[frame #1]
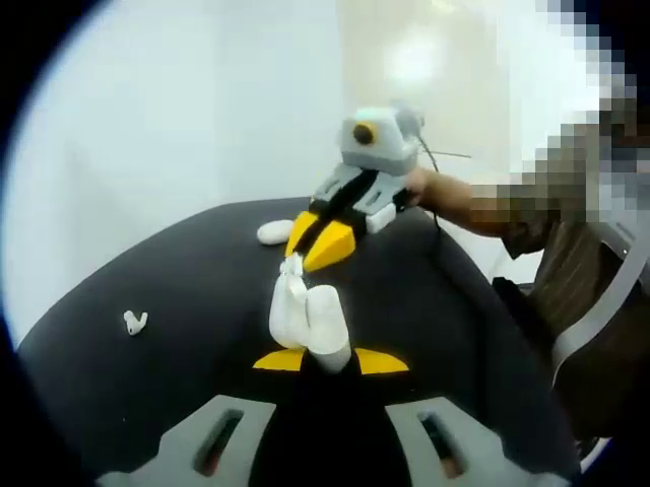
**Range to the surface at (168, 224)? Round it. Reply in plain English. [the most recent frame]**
The camera sees the surface at (168, 224) at a depth of 50 cm.

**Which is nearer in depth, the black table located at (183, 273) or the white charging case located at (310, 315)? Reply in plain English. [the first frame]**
Of the two, the black table located at (183, 273) and the white charging case located at (310, 315), the one nearest the camera is the white charging case.

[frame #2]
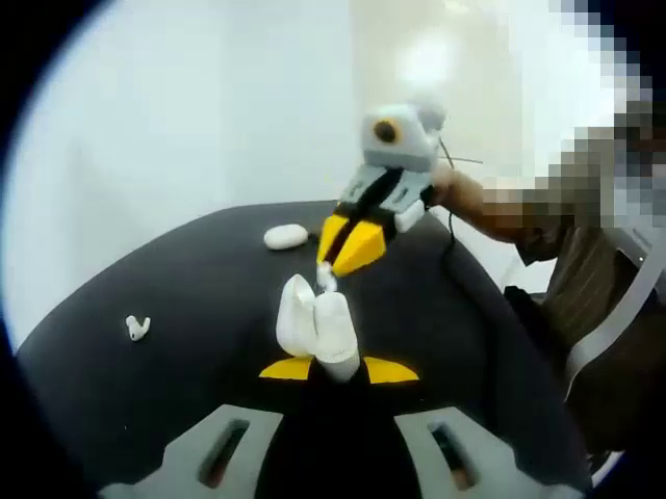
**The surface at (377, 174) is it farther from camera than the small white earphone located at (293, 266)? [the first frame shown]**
Yes.

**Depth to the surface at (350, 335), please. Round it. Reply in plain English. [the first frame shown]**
Measured from the camera, the surface at (350, 335) is 14 cm away.

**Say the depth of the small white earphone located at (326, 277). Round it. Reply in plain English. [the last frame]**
Measured from the camera, the small white earphone located at (326, 277) is 18 cm away.

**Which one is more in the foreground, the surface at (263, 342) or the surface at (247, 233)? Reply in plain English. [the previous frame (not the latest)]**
Depth-wise, of the surface at (263, 342) and the surface at (247, 233), the nearer is the surface at (263, 342).

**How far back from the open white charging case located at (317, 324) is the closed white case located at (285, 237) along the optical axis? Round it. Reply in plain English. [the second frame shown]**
The distance from the camera to the closed white case located at (285, 237) minus the distance to the open white charging case located at (317, 324) comes out to 18 cm.

